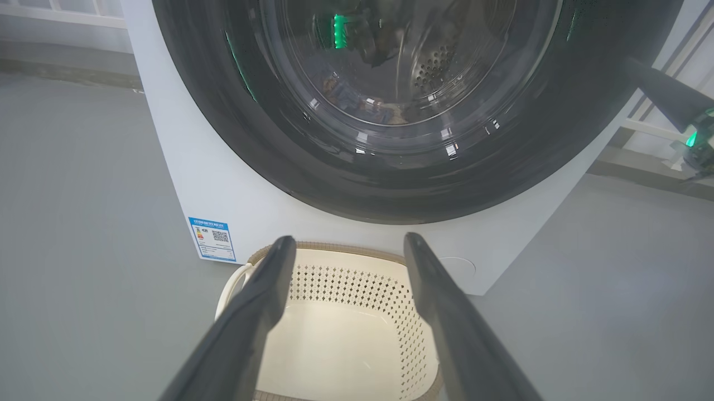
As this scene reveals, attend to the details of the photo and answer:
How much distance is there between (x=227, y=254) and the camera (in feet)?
1.644

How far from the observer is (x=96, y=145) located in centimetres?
69.9

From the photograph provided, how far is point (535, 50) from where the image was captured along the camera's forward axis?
277 millimetres

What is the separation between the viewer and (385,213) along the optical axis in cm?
36.5

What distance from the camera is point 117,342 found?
39.4cm

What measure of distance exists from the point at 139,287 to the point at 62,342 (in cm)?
12.1

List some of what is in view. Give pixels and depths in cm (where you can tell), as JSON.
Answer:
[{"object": "blue label sticker", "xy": [211, 238], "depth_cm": 47.5}, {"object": "washing machine door", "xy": [279, 161], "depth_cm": 32.8}, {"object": "bulging glass window", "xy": [401, 66]}]

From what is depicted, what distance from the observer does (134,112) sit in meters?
0.832

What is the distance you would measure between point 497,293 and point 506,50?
49.1 cm

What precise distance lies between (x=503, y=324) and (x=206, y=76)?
62.6 cm

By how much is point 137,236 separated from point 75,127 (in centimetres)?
48.3

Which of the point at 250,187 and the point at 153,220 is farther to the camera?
the point at 153,220

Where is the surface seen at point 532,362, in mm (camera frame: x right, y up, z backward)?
(310, -294, -463)

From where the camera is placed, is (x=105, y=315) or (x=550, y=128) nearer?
(x=550, y=128)

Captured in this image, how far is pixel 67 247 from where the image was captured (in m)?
0.495

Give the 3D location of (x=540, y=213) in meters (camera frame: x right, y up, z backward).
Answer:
(0.279, -0.028, -0.404)

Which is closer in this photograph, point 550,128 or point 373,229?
point 550,128

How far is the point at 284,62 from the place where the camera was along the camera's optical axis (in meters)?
0.302
